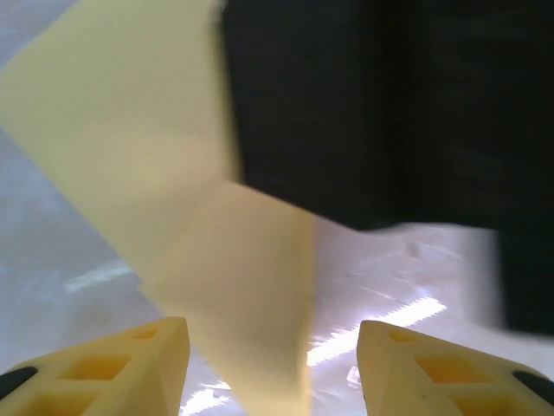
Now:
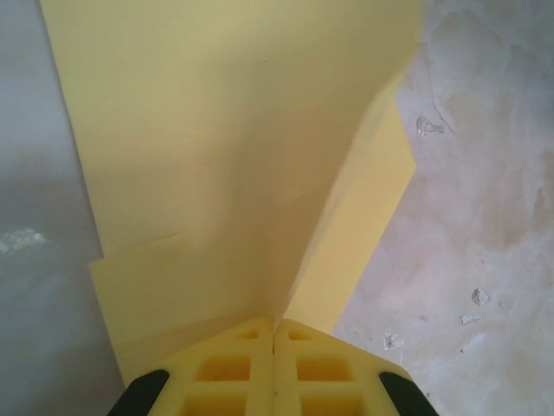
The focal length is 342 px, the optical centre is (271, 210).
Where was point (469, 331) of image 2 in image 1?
[412, 285]
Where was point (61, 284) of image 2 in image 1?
[62, 273]
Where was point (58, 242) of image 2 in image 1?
[56, 248]
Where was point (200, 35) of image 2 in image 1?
[113, 97]
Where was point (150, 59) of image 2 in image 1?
[85, 124]
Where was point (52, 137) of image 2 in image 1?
[41, 188]
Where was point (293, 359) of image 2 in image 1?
on the gripper
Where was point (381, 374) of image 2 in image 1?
on the gripper
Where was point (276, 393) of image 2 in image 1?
on the gripper
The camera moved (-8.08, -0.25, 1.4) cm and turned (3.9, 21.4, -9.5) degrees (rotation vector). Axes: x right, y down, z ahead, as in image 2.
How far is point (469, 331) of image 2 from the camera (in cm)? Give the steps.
In image 1: (412, 285)
Lens distortion: small
With the camera's turn undone = (412, 285) rotated by (-3.9, -21.4, 9.5) degrees = (264, 315)
Disparity in x = 264 - 469 = -205 px
Pixels from centre = 264 - 271 = -7 px
Depth = (focal length * move right - pixels from centre * move ahead) / disparity = (342 * (-8.08) - (-7) * 1.4) / (-205) = (-2763.36 - (-9.8)) / (-205) = -2753.56 / (-205) = 13.4 cm
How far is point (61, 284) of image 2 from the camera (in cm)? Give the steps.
In image 1: (62, 273)
Lens distortion: small
With the camera's turn undone = (62, 273) rotated by (-3.9, -21.4, 9.5) degrees = (-201, 265)
Disparity in x = -201 - 61 = -262 px
Pixels from centre = -201 - 271 = -472 px
Depth = (focal length * move right - pixels from centre * move ahead) / disparity = (342 * (-8.08) - (-472) * 1.4) / (-262) = (-2763.36 - (-660.8)) / (-262) = -2102.56 / (-262) = 8.0 cm
